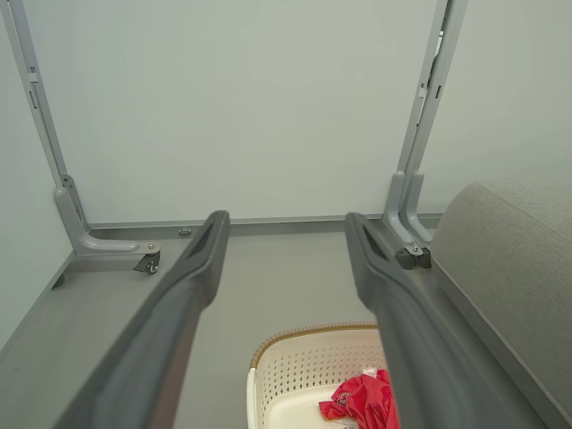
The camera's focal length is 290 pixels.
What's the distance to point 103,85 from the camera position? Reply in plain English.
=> Point 103,85 sits about 65.4 centimetres away.
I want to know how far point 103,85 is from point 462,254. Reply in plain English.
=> The distance is about 89.9 centimetres.
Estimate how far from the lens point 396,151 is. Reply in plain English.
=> Close to 88.4 centimetres.
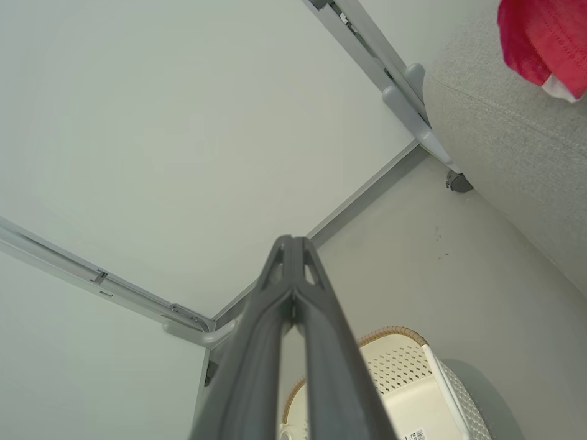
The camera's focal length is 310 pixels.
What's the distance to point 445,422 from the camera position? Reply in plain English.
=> Point 445,422 sits about 45.5 centimetres away.
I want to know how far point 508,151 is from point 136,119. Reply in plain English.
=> The distance is about 74.3 centimetres.
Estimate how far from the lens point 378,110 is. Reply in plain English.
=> Close to 75.2 centimetres.
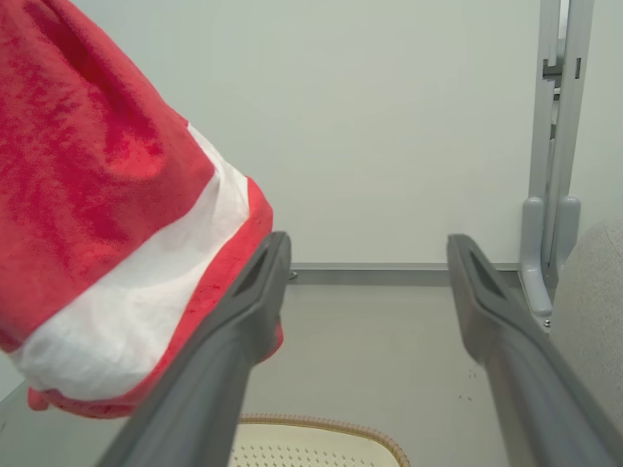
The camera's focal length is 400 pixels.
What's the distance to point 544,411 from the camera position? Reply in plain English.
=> Point 544,411 sits about 6.0 centimetres away.
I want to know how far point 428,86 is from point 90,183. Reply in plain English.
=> The distance is about 67.2 centimetres.
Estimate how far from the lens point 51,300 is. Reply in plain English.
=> Close to 14.7 centimetres.
